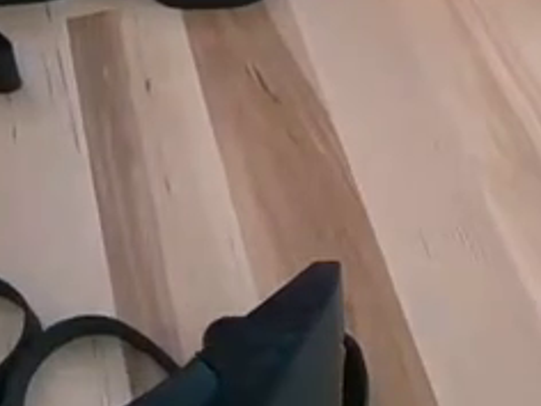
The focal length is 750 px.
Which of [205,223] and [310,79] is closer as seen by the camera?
[205,223]

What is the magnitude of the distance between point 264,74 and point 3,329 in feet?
0.41

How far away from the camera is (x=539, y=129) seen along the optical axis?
10.91 inches

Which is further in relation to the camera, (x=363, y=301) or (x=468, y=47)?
(x=468, y=47)

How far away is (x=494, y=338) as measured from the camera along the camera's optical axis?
0.24 metres

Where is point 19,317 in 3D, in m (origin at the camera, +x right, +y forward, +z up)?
(-0.076, 0.247, -0.035)

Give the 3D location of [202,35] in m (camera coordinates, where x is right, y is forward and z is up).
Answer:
(-0.026, 0.301, 0.067)

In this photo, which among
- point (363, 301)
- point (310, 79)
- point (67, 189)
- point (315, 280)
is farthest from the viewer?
point (310, 79)

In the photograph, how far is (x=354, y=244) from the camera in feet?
0.84

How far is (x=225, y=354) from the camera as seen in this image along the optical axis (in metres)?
0.08

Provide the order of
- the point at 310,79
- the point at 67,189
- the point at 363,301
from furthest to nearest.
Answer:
the point at 310,79
the point at 67,189
the point at 363,301

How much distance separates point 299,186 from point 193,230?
39 mm

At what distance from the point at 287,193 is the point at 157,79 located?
0.230ft

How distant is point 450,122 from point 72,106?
14.0 centimetres

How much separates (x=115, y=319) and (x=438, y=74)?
0.497 feet

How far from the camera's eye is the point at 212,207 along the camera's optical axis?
0.26 m

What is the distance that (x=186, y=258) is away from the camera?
255mm

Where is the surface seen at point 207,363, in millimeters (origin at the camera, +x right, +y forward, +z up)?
(-6, 74, -15)

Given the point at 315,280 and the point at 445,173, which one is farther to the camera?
the point at 445,173

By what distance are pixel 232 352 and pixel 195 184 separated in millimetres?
194

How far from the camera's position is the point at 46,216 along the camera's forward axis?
0.26 metres

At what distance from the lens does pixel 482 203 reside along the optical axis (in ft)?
0.86

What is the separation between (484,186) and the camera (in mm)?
265
